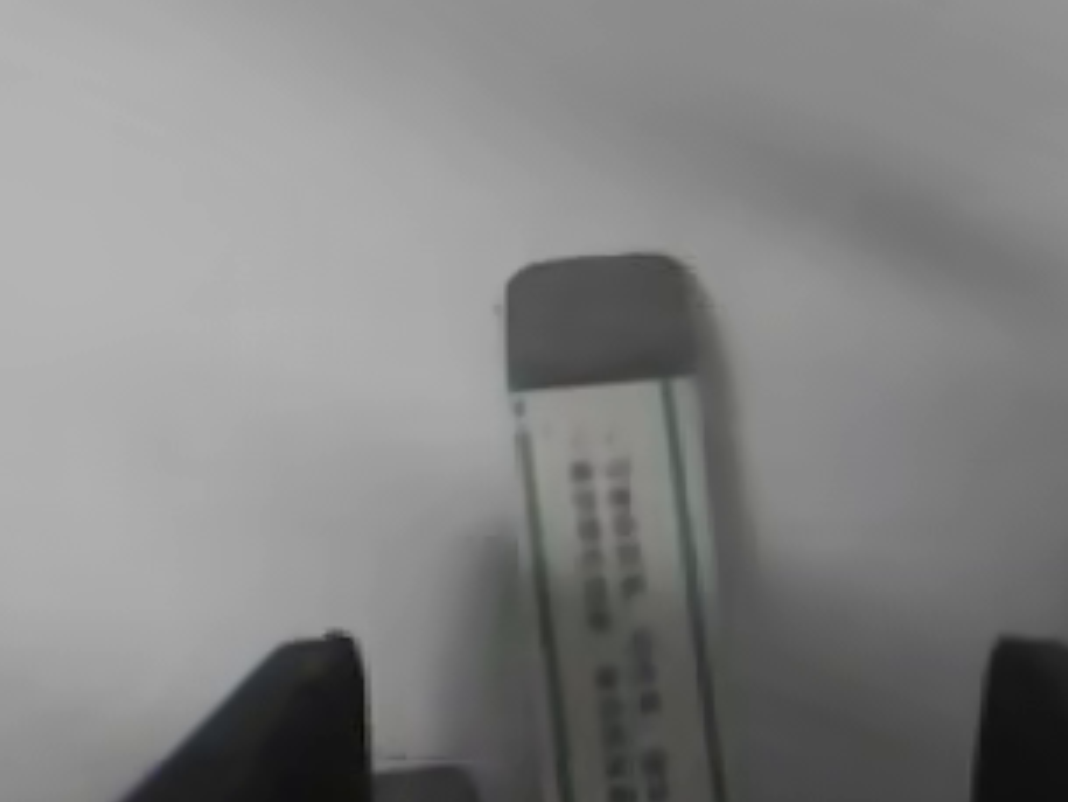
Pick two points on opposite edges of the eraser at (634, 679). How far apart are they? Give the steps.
Actual size ≈ 1.5 cm
Edge pixels: (542, 687), (716, 672)
Size in pixels = √((716 − 542)² + (687 − 672)²) = 175 px
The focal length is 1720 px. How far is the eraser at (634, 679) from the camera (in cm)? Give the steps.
Depth = focal length × actual size / size in pixels = 1720 × 1.5 / 175 = 14.7 cm
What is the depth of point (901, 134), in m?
0.155
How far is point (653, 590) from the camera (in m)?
0.145
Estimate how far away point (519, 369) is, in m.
0.150
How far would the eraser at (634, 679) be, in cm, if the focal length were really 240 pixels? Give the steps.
Depth = focal length × actual size / size in pixels = 240 × 1.5 / 175 = 2.1 cm
